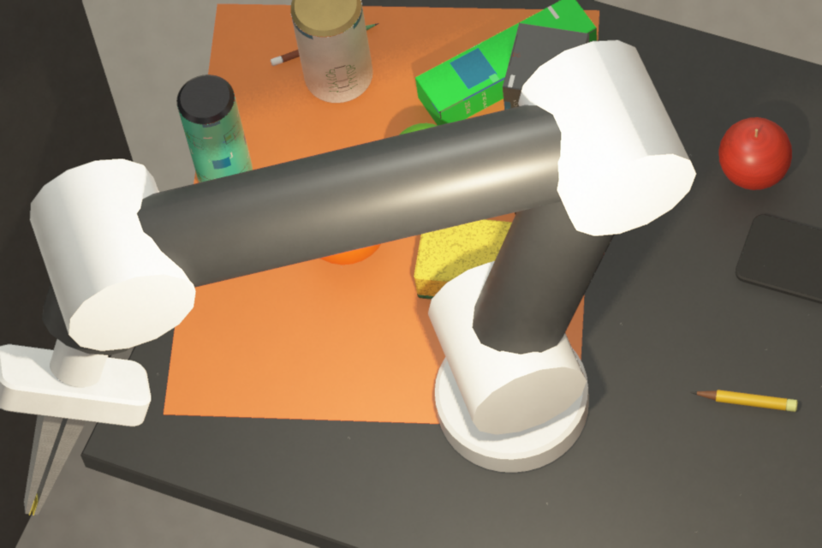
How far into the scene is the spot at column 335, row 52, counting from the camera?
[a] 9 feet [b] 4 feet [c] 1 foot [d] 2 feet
a
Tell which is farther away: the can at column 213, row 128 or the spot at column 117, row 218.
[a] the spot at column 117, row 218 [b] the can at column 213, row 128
b
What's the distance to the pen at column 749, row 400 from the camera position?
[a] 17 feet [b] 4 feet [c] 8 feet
c
